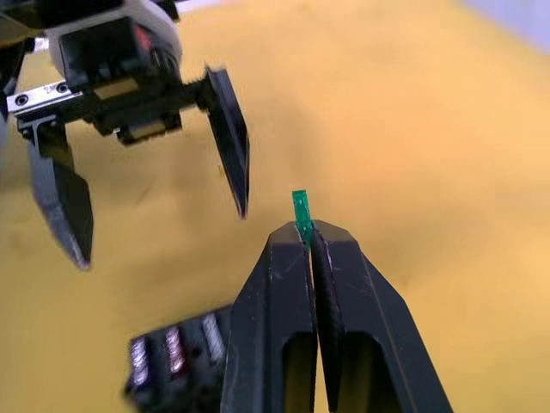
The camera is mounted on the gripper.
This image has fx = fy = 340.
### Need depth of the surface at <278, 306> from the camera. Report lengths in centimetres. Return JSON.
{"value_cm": 6.2}

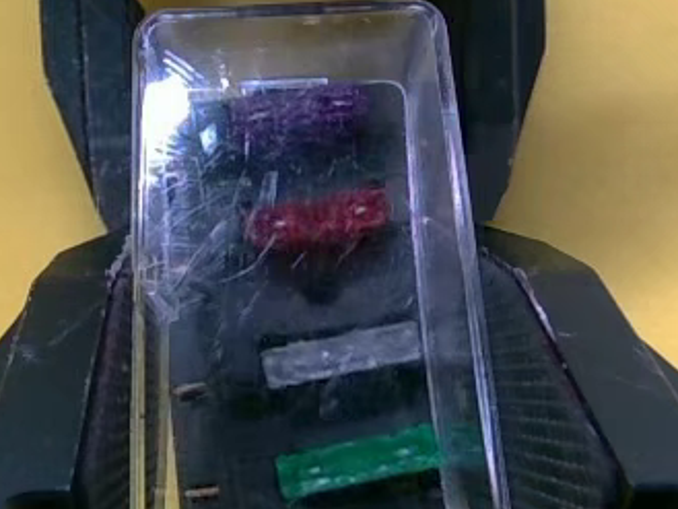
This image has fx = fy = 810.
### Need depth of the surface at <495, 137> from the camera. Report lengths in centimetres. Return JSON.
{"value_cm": 12.7}

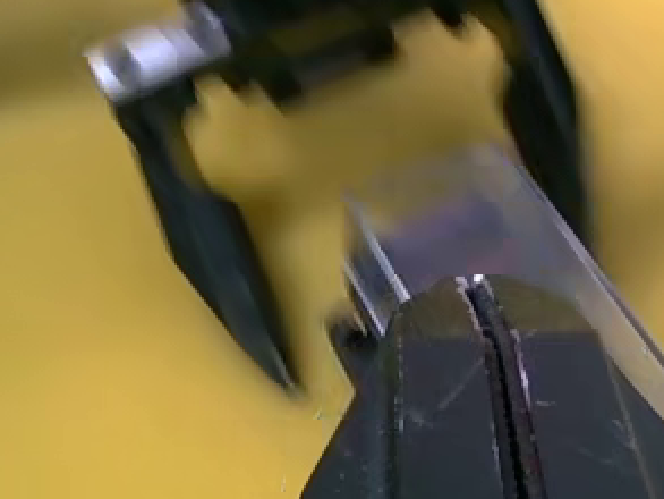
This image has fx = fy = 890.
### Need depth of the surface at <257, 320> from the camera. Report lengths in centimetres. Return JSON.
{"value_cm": 19.4}

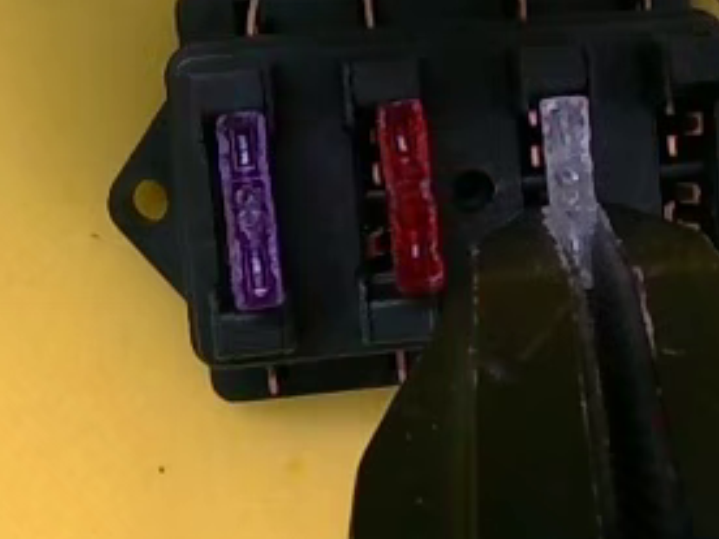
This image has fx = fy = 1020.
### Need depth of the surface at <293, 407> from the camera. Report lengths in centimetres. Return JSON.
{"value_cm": 13.8}

